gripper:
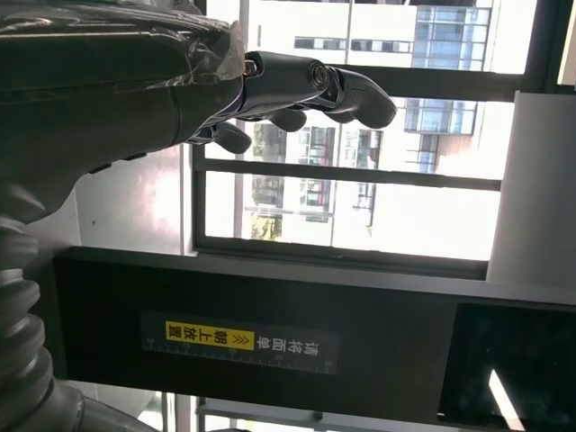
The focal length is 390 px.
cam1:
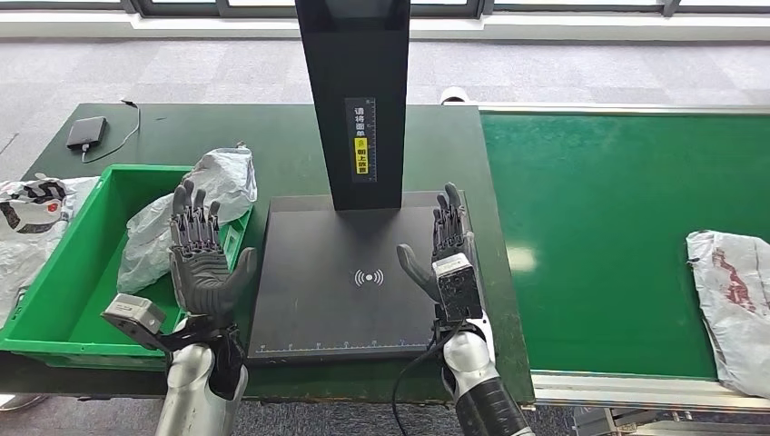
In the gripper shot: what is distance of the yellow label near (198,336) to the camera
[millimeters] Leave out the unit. 354
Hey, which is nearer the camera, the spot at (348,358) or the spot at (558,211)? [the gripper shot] spot at (348,358)
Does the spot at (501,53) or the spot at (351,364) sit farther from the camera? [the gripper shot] spot at (501,53)
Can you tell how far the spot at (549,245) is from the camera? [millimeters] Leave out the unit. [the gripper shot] 1670
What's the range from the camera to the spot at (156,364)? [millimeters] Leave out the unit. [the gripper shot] 368
